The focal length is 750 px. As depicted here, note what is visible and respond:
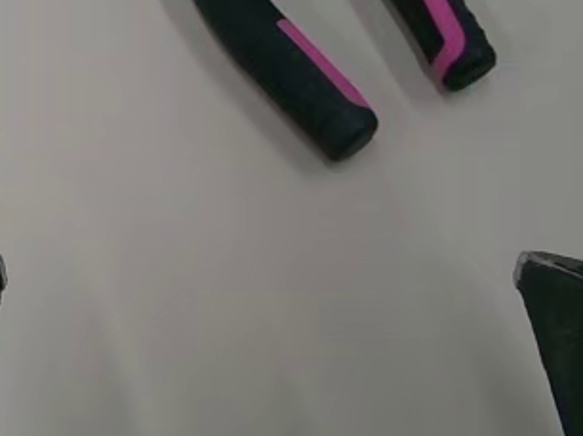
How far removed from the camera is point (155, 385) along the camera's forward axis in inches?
5.88

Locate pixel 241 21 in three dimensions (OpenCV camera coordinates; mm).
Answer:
(-11, -43, 163)

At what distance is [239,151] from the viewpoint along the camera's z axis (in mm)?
167

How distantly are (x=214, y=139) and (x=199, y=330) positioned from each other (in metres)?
0.04

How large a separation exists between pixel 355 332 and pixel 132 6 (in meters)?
0.09

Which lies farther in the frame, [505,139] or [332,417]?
[505,139]

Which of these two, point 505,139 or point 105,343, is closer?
point 105,343

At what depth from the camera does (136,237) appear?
0.518ft

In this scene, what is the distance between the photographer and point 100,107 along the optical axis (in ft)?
0.54

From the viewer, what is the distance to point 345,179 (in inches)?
6.68

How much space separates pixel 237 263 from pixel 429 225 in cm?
4.3

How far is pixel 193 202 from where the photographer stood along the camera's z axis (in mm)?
162

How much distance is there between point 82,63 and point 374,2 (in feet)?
0.23

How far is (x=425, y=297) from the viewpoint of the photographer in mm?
164

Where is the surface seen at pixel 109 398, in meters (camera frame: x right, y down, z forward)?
(-0.036, 0.036, 0.147)

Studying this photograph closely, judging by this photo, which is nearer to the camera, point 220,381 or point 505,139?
point 220,381

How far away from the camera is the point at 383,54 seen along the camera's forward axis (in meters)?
0.18

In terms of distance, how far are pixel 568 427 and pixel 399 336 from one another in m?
0.07

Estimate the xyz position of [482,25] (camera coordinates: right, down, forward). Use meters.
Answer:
(0.046, -0.047, 0.187)

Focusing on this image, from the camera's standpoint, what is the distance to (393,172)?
17.2 cm

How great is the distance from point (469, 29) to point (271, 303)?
0.07 metres
